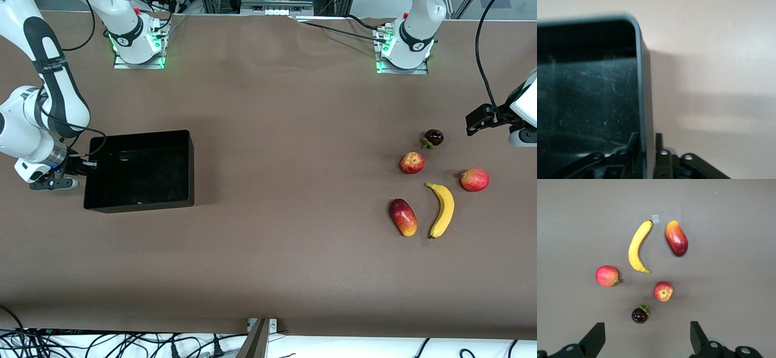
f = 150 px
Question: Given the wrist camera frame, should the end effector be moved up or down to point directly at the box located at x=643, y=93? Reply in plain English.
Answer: In the gripper's camera frame, the direction toward the box located at x=643, y=93 is up.

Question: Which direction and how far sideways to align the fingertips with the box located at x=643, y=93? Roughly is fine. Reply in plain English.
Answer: The lateral offset of the box located at x=643, y=93 from the gripper fingertips is 1mm left.

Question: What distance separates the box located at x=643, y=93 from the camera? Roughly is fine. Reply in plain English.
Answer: The box located at x=643, y=93 sits 117mm from the camera.

